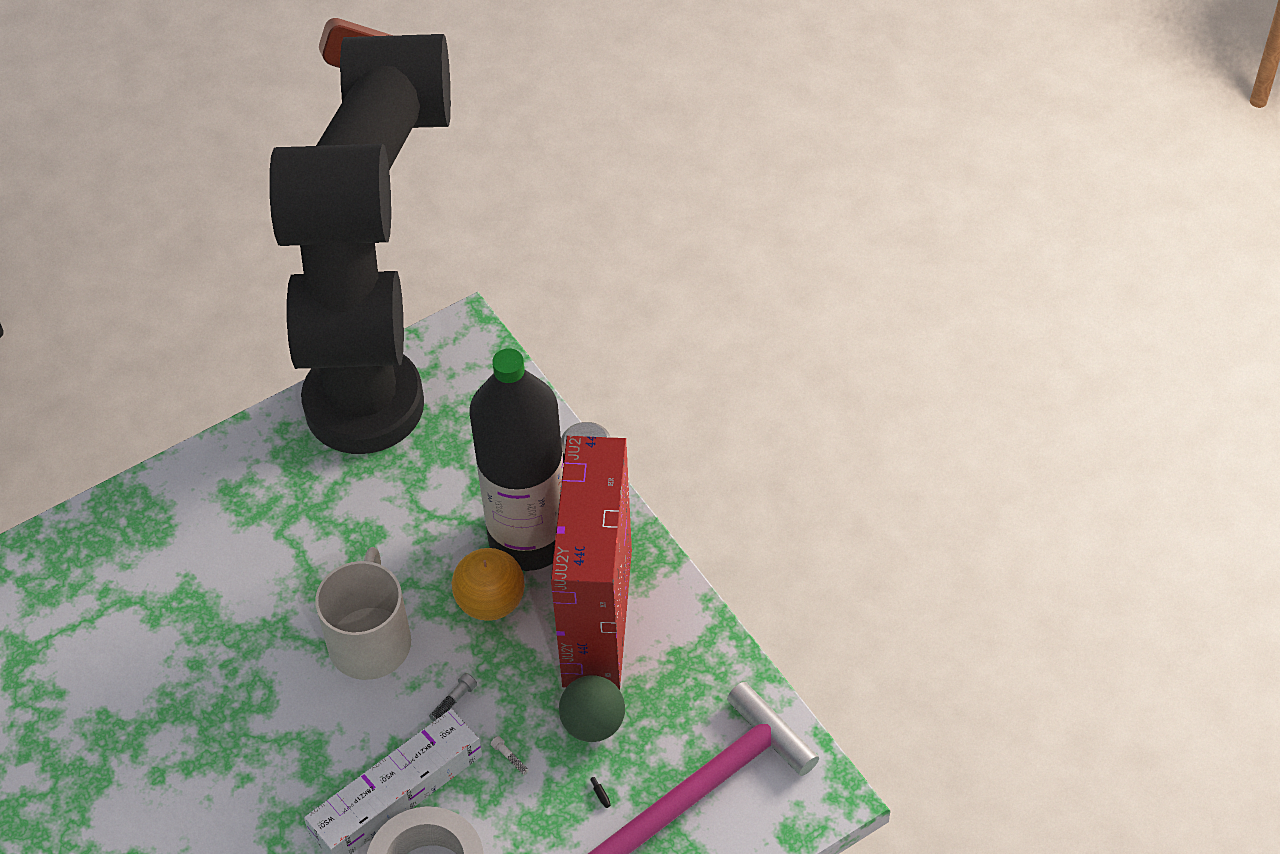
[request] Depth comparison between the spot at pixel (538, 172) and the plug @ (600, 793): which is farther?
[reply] the spot at pixel (538, 172)
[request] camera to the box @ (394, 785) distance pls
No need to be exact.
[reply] 2.2 metres
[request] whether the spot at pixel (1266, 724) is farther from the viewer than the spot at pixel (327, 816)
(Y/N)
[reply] Y
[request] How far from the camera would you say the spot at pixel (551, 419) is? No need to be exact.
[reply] 2.2 metres
